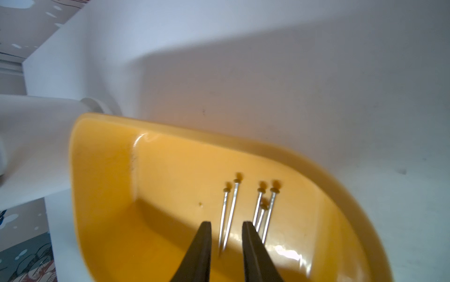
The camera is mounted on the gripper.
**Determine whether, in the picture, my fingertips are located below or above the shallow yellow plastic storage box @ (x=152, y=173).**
In the picture, the fingertips are below the shallow yellow plastic storage box @ (x=152, y=173).

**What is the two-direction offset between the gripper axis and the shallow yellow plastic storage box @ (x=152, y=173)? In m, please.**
To center the shallow yellow plastic storage box @ (x=152, y=173) on the tool axis, the gripper moves 0.090m to the left and 0.033m down.

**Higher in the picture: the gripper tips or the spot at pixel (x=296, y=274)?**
The gripper tips are higher in the picture.

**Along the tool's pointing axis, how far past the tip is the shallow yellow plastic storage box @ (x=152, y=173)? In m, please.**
About 0.092m, forward only.

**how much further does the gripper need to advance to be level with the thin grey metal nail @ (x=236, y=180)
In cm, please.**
Around 5.0cm forward.

